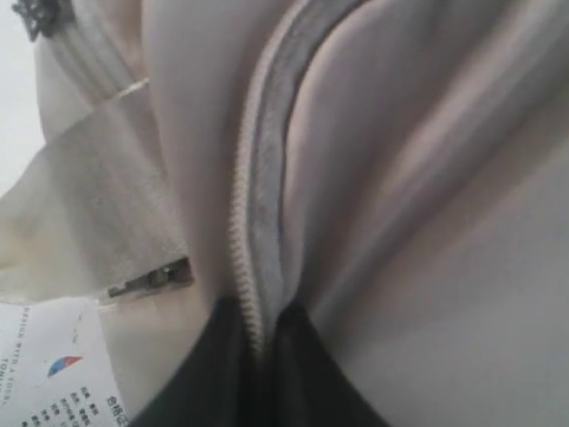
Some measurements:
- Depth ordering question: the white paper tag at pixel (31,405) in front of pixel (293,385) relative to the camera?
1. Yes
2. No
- 2
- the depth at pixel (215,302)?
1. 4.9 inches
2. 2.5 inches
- 1
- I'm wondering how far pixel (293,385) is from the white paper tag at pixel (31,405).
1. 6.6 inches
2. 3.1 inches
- 1
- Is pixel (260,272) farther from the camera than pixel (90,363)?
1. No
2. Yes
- 1
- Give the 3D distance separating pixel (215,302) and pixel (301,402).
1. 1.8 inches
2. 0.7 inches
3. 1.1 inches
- 1
